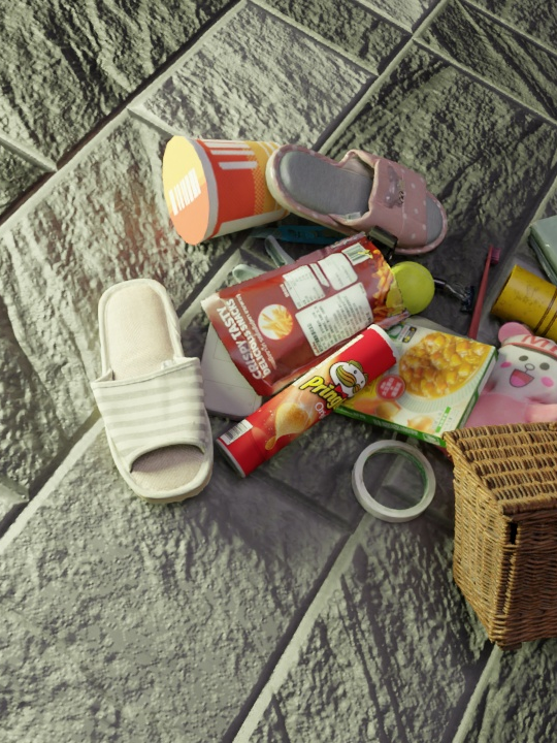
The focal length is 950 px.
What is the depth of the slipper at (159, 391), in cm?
100.3
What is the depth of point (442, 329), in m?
1.129
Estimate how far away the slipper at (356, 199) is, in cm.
116.5
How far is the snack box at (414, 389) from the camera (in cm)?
107.5
